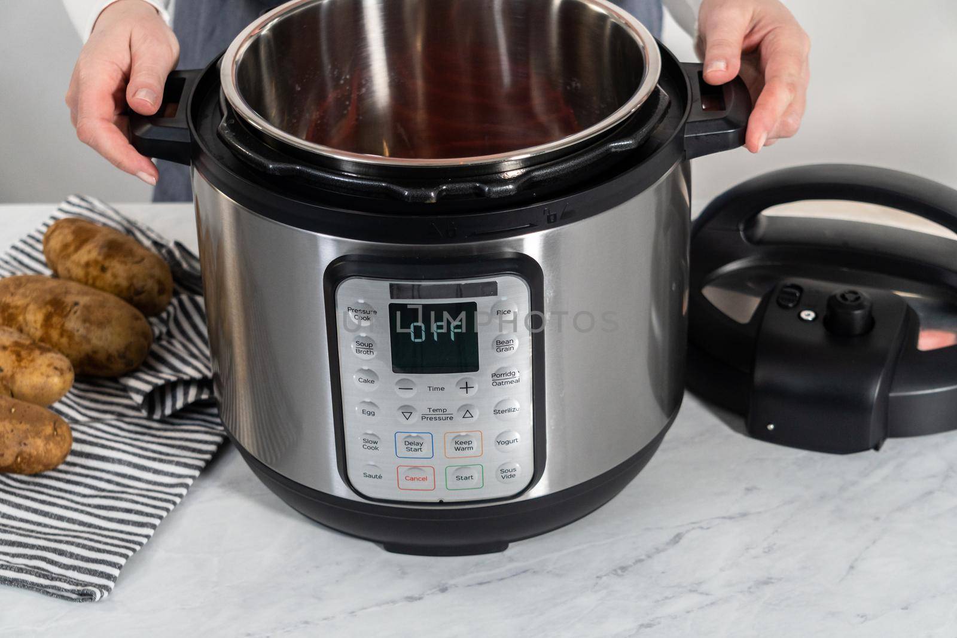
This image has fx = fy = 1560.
> Is the silver cooker body less than 20in away from where the picture was taken? Reply YES or NO.
NO
> Find out if the spot at (34,476) is farther than 60in from the camera
Reply YES or NO.
NO
> Depth of the potato at (109,263) from the viewer?
About 44.1in.
> distance camera the digital display
The depth is 32.2in.
> Give me the range from the camera to the cooker handle at (715,114).
The camera is 34.6in from the cooker handle at (715,114).
> Could you figure out which of the control panel and the spot at (444,41) is farther away?
The spot at (444,41).
> Say the depth of the spot at (908,548).
Close to 37.5in.
